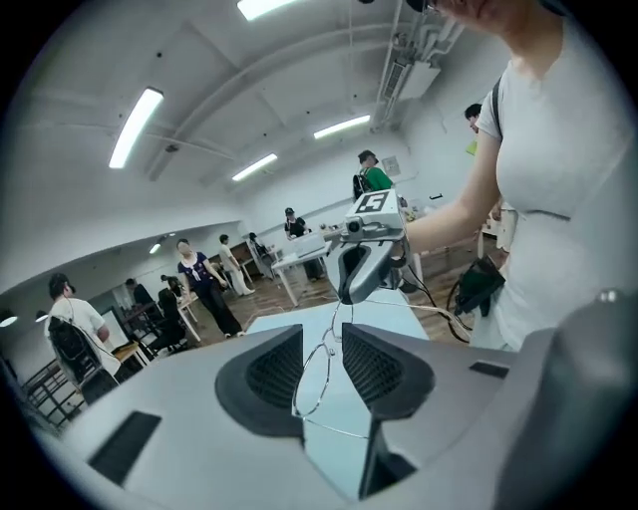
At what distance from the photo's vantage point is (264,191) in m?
4.25

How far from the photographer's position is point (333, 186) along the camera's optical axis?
4.05m

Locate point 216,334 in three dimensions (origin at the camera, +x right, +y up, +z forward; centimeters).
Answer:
(-177.2, -139.0, 205.5)

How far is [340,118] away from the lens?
289.5cm

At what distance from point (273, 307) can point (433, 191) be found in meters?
4.41

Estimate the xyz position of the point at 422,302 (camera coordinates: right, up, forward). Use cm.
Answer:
(110.6, -55.4, 143.4)

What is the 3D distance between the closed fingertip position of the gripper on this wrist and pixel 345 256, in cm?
11.8

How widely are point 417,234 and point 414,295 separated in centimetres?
170.0

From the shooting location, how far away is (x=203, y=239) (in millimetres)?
3914

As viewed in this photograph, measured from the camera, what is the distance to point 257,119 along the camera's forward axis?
2237 millimetres

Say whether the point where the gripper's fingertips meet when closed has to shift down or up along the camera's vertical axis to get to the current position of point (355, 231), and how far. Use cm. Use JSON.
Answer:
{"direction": "up", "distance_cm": 8.6}

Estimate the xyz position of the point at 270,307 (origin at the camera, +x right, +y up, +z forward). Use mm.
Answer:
(-902, -977, 2495)

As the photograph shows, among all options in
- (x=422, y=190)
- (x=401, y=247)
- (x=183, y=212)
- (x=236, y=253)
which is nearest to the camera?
(x=401, y=247)

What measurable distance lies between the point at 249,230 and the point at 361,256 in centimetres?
506.9

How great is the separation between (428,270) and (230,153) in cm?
446.8

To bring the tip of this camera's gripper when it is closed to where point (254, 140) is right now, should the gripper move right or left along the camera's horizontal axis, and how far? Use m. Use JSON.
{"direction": "left", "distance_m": 1.535}

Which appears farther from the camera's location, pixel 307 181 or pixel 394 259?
pixel 307 181

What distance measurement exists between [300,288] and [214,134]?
11.386ft

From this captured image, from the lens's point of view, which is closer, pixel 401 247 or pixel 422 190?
pixel 401 247

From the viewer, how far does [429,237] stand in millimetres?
252

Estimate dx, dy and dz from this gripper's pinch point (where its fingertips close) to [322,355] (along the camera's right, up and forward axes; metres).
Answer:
(-0.005, -0.291, 0.335)

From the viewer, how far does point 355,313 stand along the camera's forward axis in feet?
1.90

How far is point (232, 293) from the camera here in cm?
383.0

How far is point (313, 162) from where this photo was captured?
12.824 ft

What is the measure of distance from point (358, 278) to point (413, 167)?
16.205 feet

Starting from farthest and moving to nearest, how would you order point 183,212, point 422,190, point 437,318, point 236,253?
point 236,253 → point 422,190 → point 183,212 → point 437,318

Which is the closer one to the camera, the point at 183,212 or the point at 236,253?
the point at 183,212
